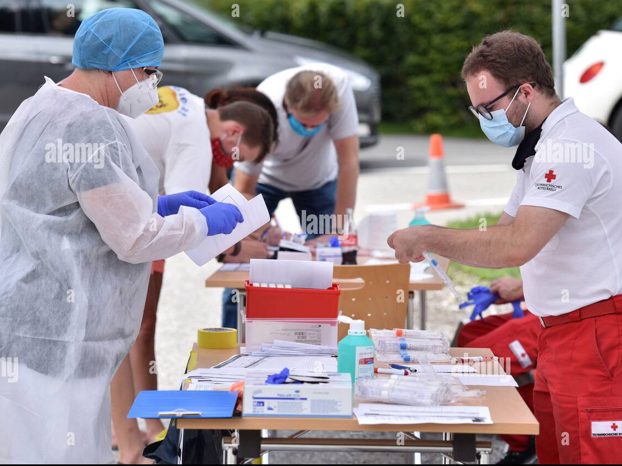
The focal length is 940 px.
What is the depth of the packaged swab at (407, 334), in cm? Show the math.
Opposite edges: (369, 333), (445, 335)
True size ≈ 25.2 cm
Apparent size = √((445 - 369)² + (335 - 333)²) = 76 px
Distance = focal length × true size / apparent size = 940 × 25.2 / 76 = 311.7 cm
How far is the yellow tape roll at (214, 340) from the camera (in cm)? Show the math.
Opposite edges: (196, 339), (237, 339)
True size ≈ 13.7 cm
Apparent size = 237 - 196 = 41 px
Distance = focal length × true size / apparent size = 940 × 13.7 / 41 = 314.1 cm
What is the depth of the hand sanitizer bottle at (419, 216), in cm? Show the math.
Opposite edges: (409, 223), (430, 223)
True size ≈ 11.6 cm
Apparent size = 430 - 409 = 21 px
Distance = focal length × true size / apparent size = 940 × 11.6 / 21 = 519.2 cm
